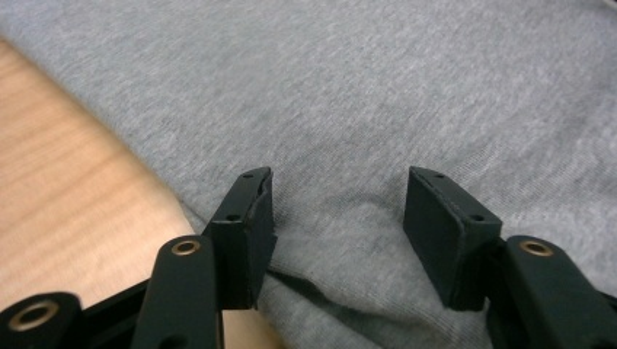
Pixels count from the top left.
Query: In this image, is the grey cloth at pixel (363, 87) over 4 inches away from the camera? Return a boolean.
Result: True
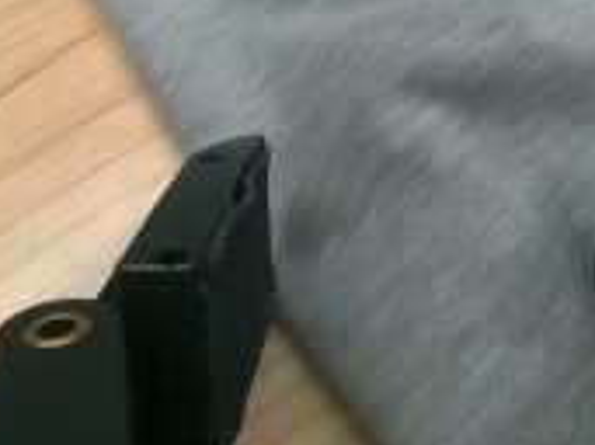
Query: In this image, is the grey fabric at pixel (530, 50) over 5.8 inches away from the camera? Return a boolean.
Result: False
